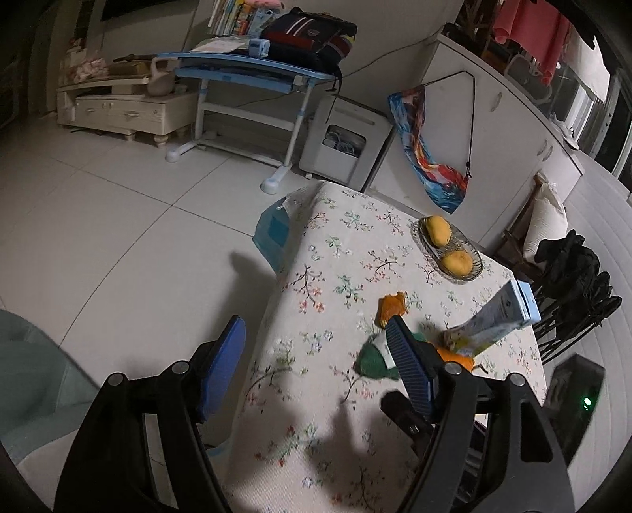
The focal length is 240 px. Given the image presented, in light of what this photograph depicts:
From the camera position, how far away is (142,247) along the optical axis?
68.9cm

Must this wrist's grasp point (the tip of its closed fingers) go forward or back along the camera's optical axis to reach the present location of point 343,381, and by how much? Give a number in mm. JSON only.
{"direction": "forward", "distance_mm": 65}

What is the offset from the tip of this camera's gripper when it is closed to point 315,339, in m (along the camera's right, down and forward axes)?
(0.001, 0.040, 0.085)

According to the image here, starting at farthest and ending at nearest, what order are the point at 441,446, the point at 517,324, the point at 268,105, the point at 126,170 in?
the point at 268,105, the point at 126,170, the point at 517,324, the point at 441,446

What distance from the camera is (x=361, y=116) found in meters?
0.970

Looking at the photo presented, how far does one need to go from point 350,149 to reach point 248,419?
3.874ft

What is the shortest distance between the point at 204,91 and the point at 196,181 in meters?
0.537

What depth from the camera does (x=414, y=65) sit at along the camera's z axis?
88.3 cm

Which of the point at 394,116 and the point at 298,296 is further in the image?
the point at 394,116

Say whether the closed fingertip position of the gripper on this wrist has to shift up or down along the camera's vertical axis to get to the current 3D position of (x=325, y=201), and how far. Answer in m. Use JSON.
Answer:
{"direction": "up", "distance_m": 0.120}

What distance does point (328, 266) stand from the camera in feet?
0.920

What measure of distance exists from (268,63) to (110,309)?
94.3 centimetres

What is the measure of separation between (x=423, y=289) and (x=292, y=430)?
0.247m

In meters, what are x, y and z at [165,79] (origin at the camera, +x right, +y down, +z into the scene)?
(-0.781, -0.936, 0.838)

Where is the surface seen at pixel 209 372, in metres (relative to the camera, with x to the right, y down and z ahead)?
(-0.037, 0.040, 0.073)

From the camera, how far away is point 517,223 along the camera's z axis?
3.544 ft

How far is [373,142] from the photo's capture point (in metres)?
1.050

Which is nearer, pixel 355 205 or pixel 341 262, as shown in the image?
pixel 341 262

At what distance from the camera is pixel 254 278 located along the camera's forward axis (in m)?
0.776

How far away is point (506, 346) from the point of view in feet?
0.940

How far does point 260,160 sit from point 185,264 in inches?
31.45

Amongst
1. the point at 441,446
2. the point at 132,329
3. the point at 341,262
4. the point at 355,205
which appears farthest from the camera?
the point at 132,329

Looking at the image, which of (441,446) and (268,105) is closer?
(441,446)

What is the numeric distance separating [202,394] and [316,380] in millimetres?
143

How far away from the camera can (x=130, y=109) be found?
0.892m

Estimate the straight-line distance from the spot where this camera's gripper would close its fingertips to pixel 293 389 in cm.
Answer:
8.8

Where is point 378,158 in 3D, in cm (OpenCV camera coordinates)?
(31.8, -49.8, 112.4)
